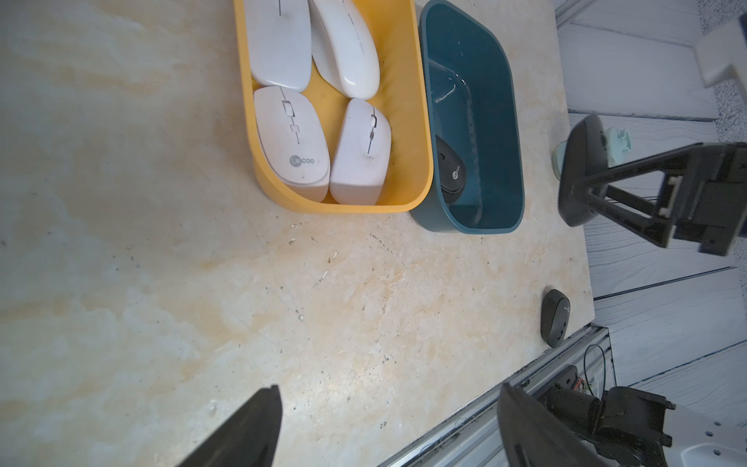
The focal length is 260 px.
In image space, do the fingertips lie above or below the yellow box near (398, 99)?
below
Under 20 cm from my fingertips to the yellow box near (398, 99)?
no
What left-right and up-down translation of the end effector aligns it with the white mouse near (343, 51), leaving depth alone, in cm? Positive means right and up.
[-3.5, 13.0]
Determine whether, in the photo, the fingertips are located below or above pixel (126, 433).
above
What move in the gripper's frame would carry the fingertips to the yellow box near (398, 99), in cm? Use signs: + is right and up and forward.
[1.8, 9.1, 25.1]
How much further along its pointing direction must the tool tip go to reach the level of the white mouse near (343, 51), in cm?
23.6
